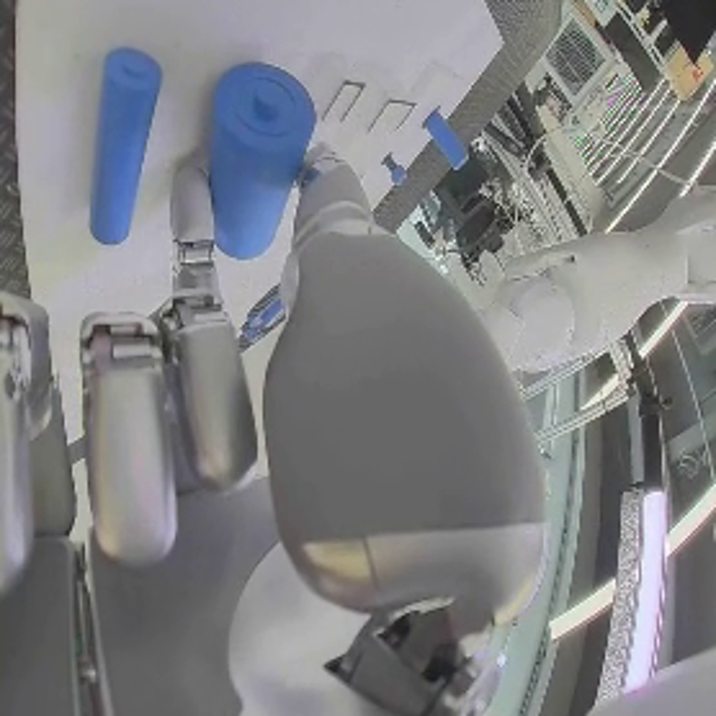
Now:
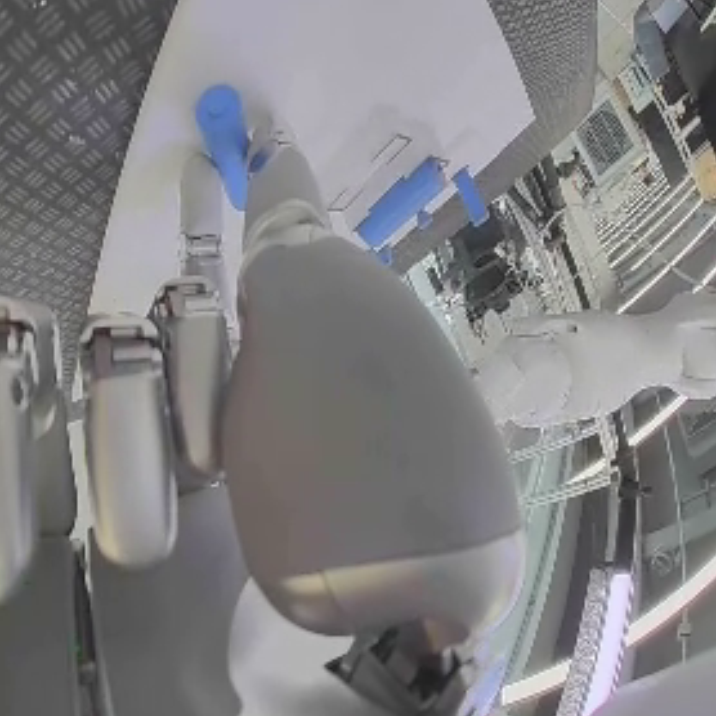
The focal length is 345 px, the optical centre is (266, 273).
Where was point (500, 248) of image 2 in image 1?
[486, 188]
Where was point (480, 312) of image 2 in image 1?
[475, 256]
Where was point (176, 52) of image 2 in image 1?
[43, 45]
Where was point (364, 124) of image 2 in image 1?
[308, 79]
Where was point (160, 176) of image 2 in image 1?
[72, 194]
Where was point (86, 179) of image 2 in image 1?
out of view
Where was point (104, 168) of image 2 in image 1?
[6, 202]
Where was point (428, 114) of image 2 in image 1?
[384, 54]
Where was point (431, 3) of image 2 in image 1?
out of view
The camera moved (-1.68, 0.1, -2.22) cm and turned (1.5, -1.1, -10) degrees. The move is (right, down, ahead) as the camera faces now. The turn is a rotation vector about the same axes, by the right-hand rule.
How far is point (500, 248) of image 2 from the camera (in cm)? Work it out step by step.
In image 1: (486, 188)
Lens distortion: too large to triangulate
Estimated depth ~ 156.8 cm
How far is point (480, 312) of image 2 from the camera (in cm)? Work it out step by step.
In image 1: (475, 256)
Lens distortion: too large to triangulate
Estimated depth ~ 175.0 cm
